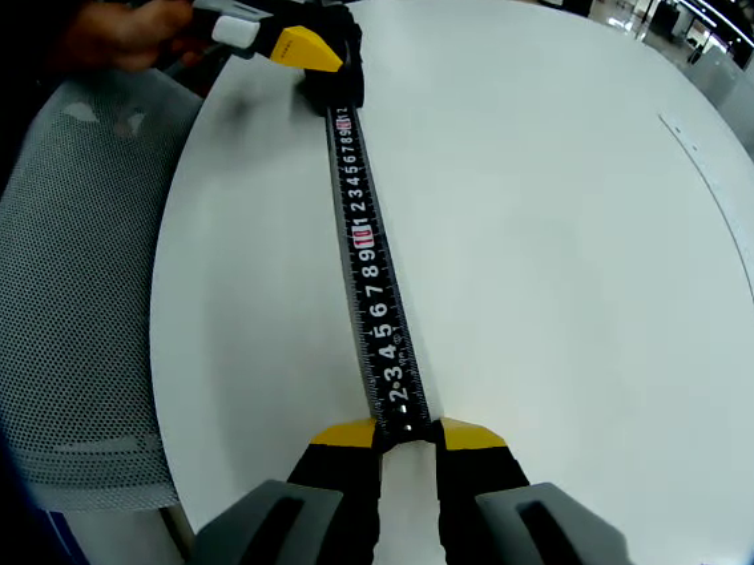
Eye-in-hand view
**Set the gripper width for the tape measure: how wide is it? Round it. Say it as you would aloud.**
One inch

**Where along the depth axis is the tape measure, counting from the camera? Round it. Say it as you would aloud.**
Five inches

